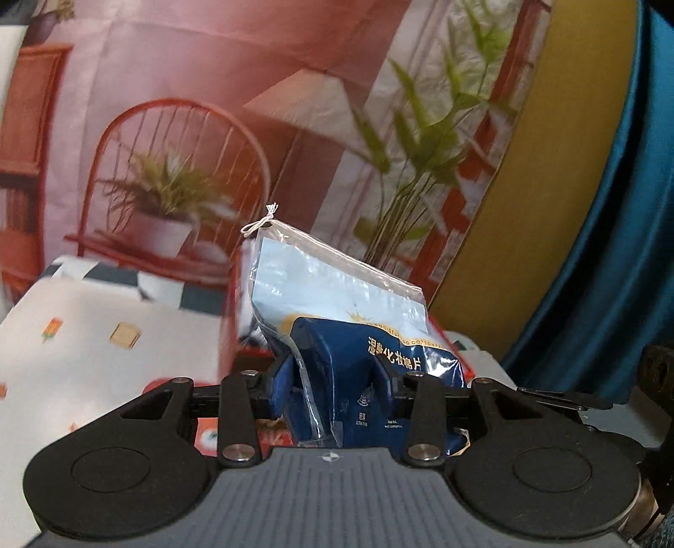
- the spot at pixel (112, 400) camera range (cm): 25.7
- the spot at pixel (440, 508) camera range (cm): 4.1
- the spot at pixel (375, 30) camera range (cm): 46.3
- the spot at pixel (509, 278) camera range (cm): 72.7
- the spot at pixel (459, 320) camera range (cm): 80.1
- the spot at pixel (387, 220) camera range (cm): 68.1
